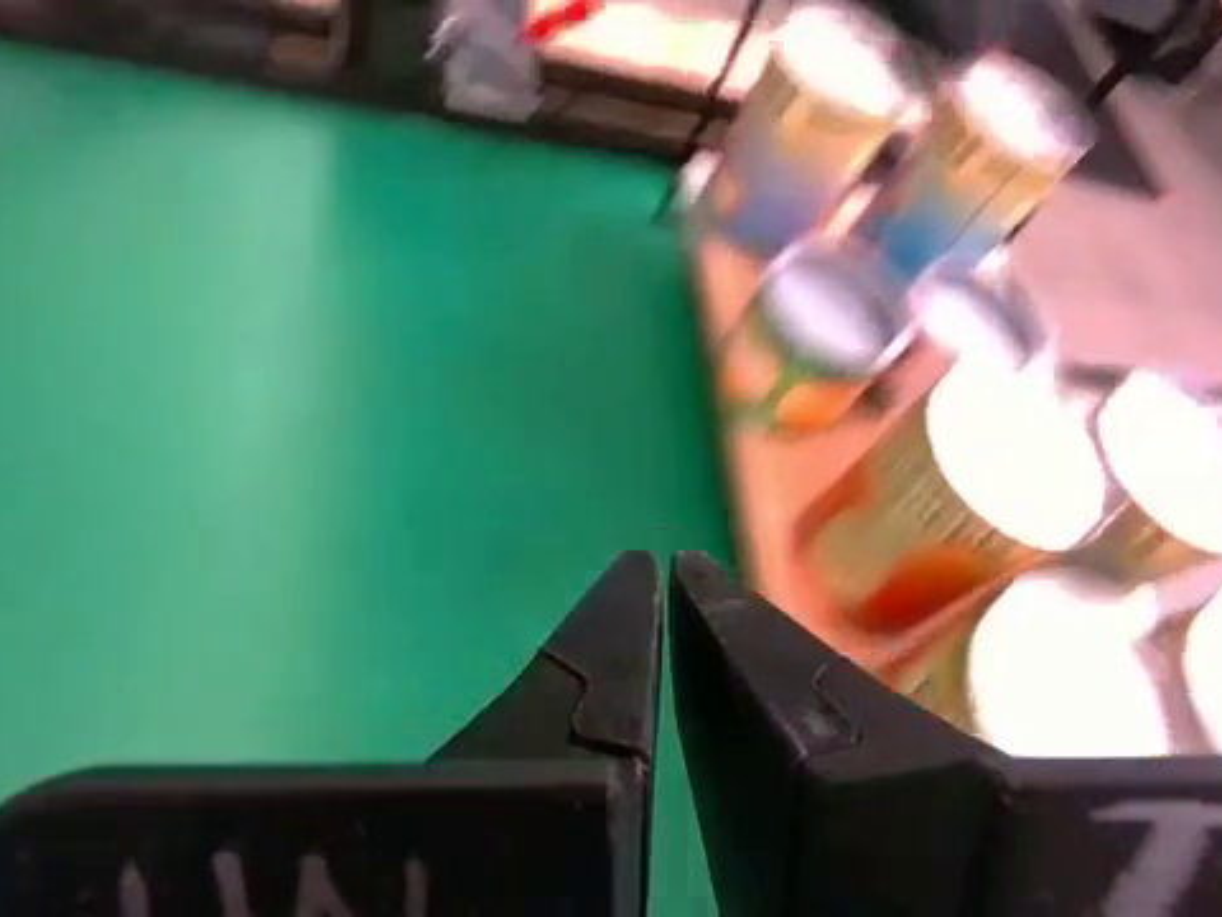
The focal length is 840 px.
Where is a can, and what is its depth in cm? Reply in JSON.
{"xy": [836, 98], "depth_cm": 33.6}
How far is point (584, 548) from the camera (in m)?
0.343
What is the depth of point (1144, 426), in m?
0.270
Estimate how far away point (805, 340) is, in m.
0.311
